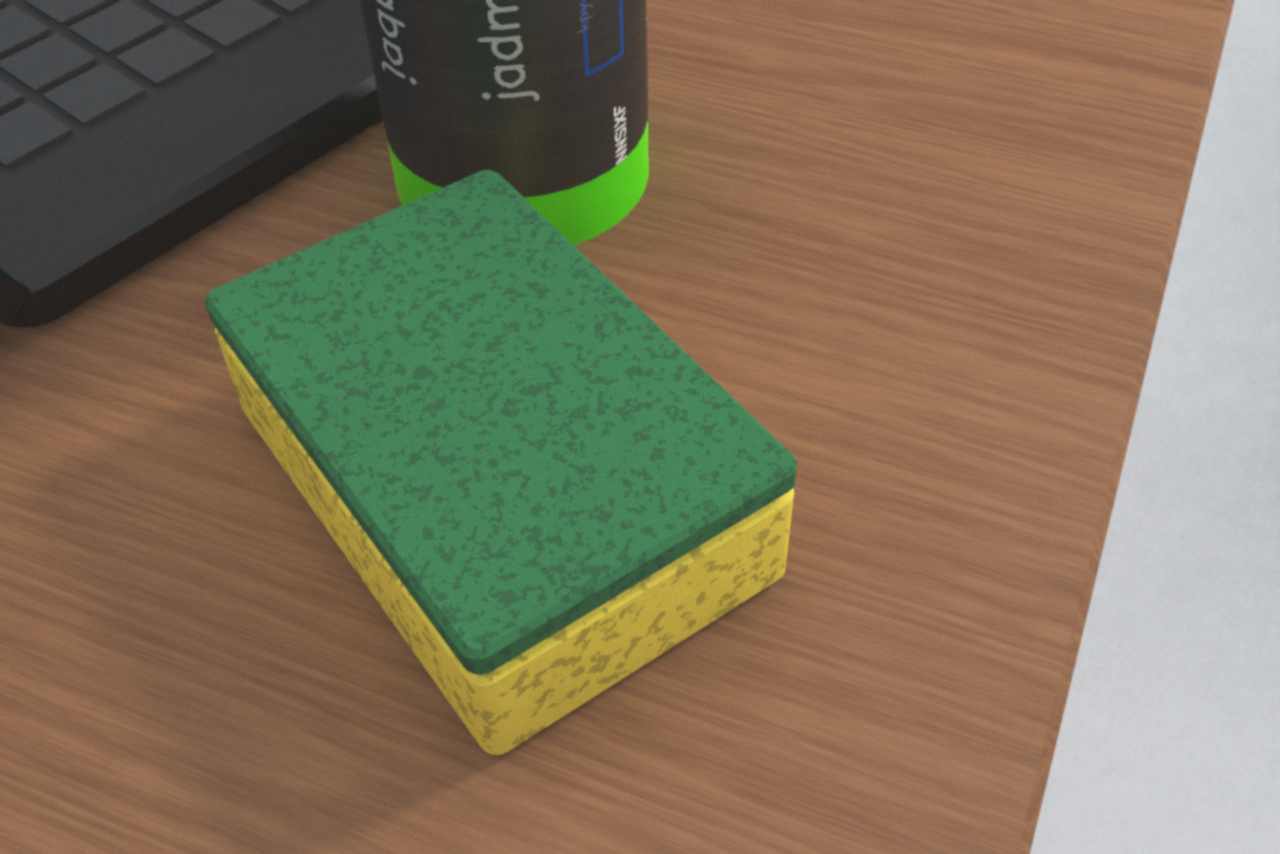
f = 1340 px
Q: Is the sponge near (505, 450) more in the foreground than the spot at pixel (426, 231)?
A: Yep.
Q: From where this photo was taken, how far away is the spot at pixel (358, 352) (centimetres)? Use a full sentence.
A: The depth of the spot at pixel (358, 352) is 21.9 centimetres.
Q: From where the camera sits, does the spot at pixel (402, 193) lie nearer than the spot at pixel (1143, 403)?
A: Yep.
Q: which one closer to camera, the spot at pixel (1140, 412) or the spot at pixel (517, 201)? Use a full sentence.
A: From the camera's viewpoint, the closer of the spot at pixel (1140, 412) and the spot at pixel (517, 201) is the spot at pixel (517, 201).
Q: how far apart the sponge near (505, 450) and the spot at pixel (402, 193)
(Unit: centimetres) Use a full sentence.
A: Between the sponge near (505, 450) and the spot at pixel (402, 193), the distance is 10.1 centimetres.
Q: Checking: how far is the spot at pixel (390, 614) from my camera right now (centimetres)? Use a full sentence.
A: Measured from the camera, the spot at pixel (390, 614) is 21.6 centimetres away.
